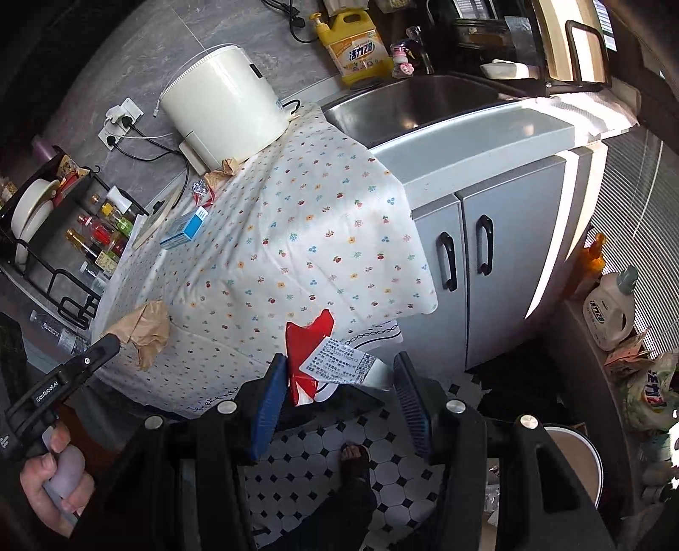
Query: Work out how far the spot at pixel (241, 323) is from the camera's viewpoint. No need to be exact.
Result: 311 mm
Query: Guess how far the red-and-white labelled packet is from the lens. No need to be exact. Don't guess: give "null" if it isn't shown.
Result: 117 mm
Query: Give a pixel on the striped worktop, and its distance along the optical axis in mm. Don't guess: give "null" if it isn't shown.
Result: null
